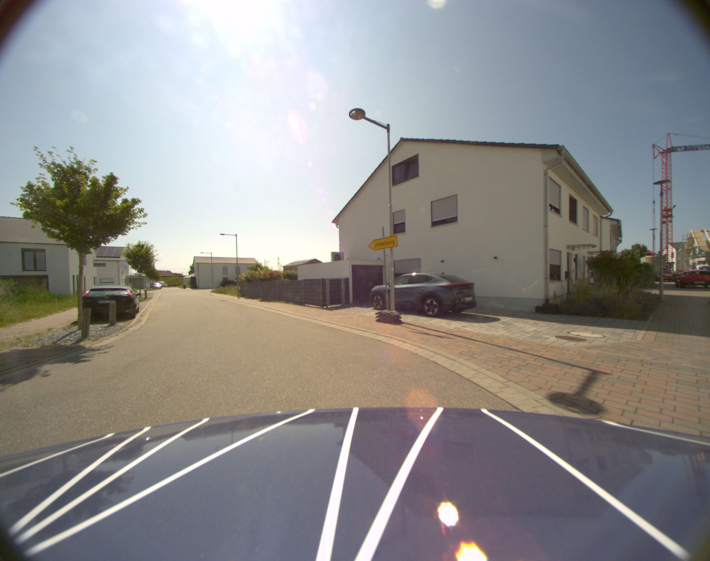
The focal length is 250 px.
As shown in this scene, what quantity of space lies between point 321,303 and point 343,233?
25.8 feet

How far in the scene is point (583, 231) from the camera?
14.0 m

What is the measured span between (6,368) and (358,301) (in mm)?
11040

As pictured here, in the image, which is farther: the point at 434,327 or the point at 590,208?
the point at 590,208

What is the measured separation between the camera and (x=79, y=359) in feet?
19.6

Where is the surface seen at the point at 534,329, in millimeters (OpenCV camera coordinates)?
(5196, 1342, 7296)

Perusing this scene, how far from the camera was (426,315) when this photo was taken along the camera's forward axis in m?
8.94

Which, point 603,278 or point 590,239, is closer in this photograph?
point 603,278

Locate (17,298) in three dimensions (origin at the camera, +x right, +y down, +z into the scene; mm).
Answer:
(-25618, 1127, 18840)

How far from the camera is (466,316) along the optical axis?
31.5 feet

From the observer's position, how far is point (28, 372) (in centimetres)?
507

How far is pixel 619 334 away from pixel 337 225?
1617cm

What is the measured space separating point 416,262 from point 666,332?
8932 mm

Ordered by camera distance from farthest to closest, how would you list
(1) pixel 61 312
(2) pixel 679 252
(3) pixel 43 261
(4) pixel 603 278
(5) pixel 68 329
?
(2) pixel 679 252 > (3) pixel 43 261 > (1) pixel 61 312 > (4) pixel 603 278 > (5) pixel 68 329

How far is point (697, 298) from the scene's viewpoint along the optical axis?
1377 centimetres

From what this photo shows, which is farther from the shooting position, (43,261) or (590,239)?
(43,261)

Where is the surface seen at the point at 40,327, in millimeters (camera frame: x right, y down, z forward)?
(-12460, 1732, 9833)

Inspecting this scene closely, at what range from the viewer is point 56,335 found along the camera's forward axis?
839 centimetres

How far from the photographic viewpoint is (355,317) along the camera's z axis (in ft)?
32.5

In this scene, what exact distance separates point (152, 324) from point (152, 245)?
1905 cm

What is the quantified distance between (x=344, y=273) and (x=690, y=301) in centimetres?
1784

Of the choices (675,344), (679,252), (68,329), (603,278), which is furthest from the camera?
(679,252)

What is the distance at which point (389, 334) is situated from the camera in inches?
274
